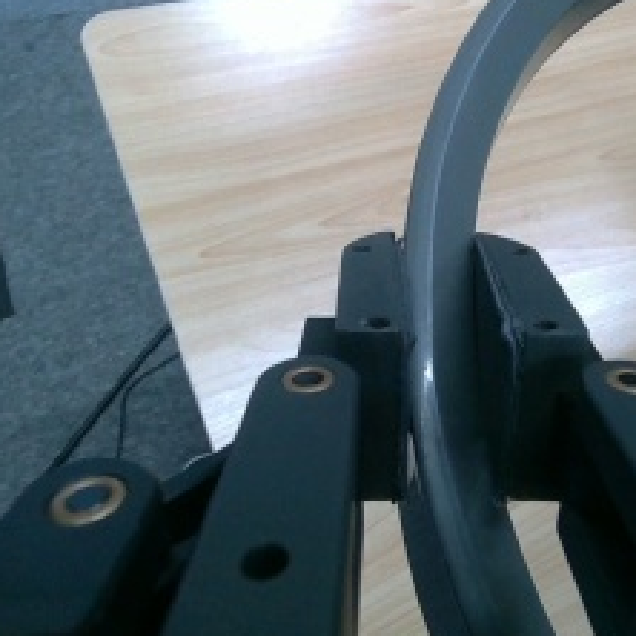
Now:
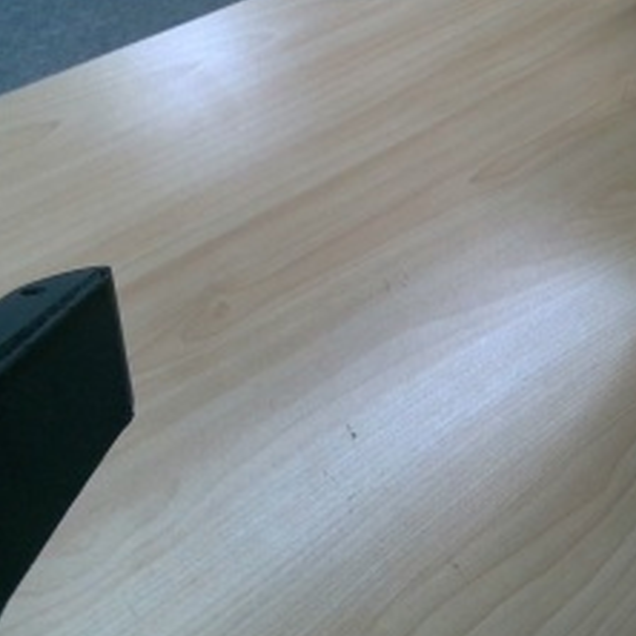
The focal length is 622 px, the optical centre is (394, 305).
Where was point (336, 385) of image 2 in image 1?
hidden
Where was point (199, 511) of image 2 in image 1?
hidden
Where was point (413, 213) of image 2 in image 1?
[554, 169]
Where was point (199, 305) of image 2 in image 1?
[392, 191]
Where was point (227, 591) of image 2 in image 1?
hidden
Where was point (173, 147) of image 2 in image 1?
[385, 68]
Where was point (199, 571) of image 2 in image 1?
hidden
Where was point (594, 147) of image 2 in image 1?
out of view
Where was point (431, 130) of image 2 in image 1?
[577, 110]
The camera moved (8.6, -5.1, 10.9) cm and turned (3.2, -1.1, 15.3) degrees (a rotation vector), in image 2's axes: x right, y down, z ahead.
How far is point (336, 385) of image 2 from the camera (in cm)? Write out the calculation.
Same point in image 1: hidden, so can't triangulate
Depth ≈ 29.1 cm
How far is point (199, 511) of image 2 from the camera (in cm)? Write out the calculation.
Same point in image 1: hidden, so can't triangulate
Depth ≈ 26.0 cm
